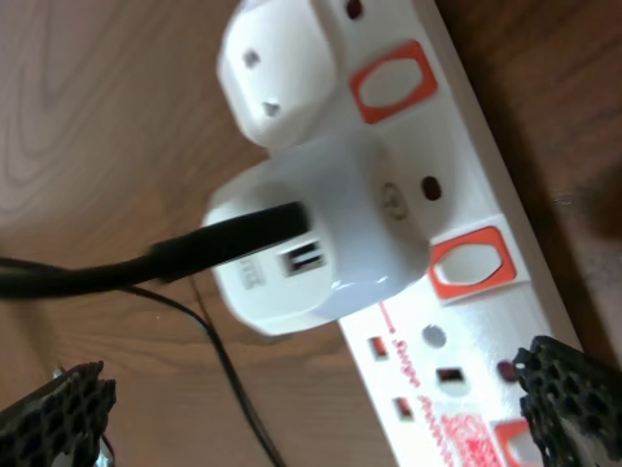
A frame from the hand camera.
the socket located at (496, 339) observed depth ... 11.7 cm
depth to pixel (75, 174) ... 34.1 cm
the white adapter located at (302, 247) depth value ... 10.6 cm
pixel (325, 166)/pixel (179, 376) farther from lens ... pixel (179, 376)
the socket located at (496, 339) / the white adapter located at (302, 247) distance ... 6.0 cm
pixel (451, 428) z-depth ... 13.0 cm
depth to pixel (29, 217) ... 45.9 cm
